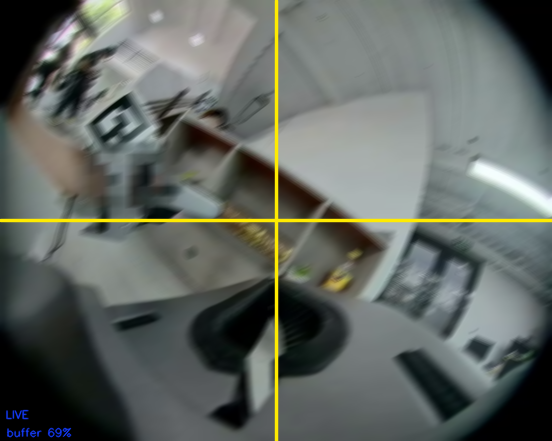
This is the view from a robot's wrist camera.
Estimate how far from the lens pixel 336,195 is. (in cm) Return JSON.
{"result_cm": 69.9}
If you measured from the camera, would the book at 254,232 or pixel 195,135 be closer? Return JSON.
{"result": "book at 254,232"}
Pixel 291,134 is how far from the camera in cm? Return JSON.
{"result_cm": 157.2}
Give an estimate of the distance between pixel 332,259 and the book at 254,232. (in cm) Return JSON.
{"result_cm": 32.2}
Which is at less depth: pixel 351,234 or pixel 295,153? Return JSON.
{"result": "pixel 351,234"}
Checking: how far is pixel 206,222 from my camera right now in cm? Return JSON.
{"result_cm": 47.4}
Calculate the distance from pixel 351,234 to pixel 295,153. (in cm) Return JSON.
{"result_cm": 105.1}
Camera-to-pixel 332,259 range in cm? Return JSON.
{"result_cm": 45.4}
